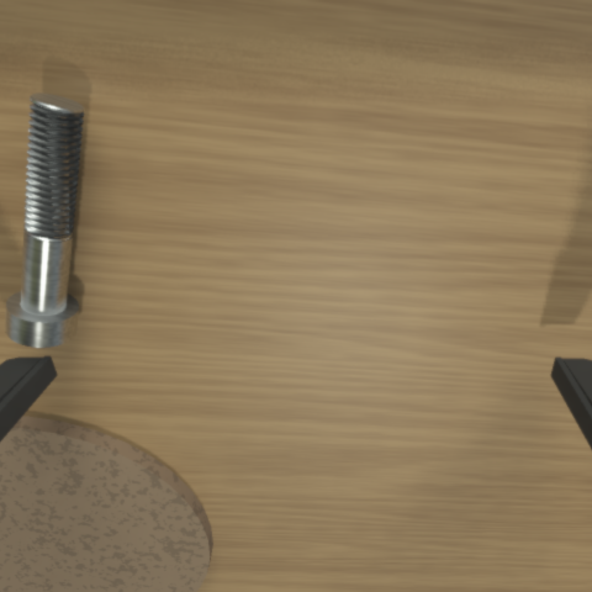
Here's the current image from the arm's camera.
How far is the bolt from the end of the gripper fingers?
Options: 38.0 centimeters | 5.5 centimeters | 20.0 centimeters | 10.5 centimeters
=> 5.5 centimeters
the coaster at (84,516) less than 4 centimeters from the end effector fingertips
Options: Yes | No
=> No
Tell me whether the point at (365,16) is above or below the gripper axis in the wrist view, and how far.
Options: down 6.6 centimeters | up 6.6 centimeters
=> up 6.6 centimeters
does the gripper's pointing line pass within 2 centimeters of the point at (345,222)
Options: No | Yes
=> No
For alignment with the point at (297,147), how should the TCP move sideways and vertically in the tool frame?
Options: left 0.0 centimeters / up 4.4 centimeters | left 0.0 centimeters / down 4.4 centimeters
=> left 0.0 centimeters / up 4.4 centimeters
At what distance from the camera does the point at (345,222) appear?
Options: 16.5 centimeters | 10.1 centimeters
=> 10.1 centimeters
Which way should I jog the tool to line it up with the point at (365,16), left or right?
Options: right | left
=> right
